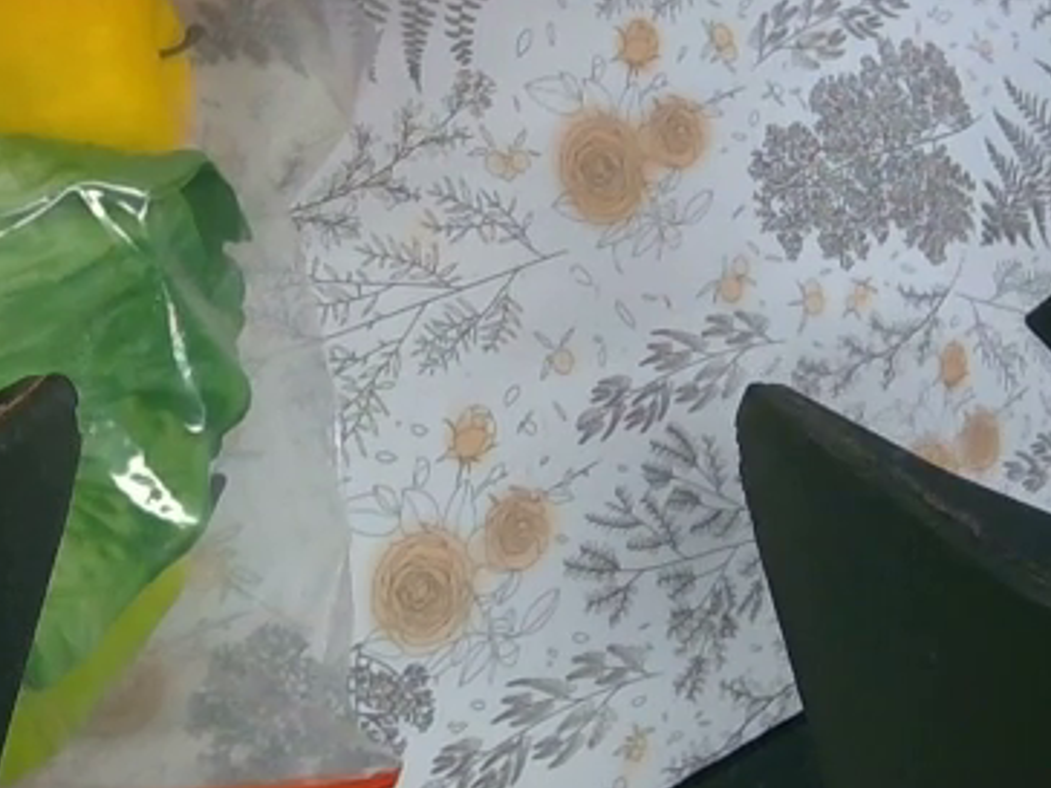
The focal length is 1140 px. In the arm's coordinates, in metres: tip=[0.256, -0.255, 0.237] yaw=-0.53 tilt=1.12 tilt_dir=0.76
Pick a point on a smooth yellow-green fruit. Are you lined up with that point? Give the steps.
Smooth yellow-green fruit: pixel (38, 30)
Going straight down, the gripper lands at: (148, 426)
Offset right in the picture ≈ -0.025 m
Offset up in the picture ≈ 0.093 m
Picture right, in the arm's axes = (cos(yaw), sin(yaw)) = (cos(-0.53), sin(-0.53)) = (0.863, -0.506)
Picture up, in the arm's axes = (-sin(yaw), cos(yaw)) = (0.506, 0.863)
Move = offset right * picture right + offset up * picture up = -0.025 * (0.863, -0.506) + 0.093 * (0.506, 0.863) = (0.025, 0.093) m
New position = tip + move = (0.256, -0.255) + (0.025, 0.093) = (0.281, -0.162) m
Length of the move = sqrt(0.025^2 + 0.093^2) = 0.096 m
Lined up (within 0.02 m)? 0.096 >= 0.02, so no
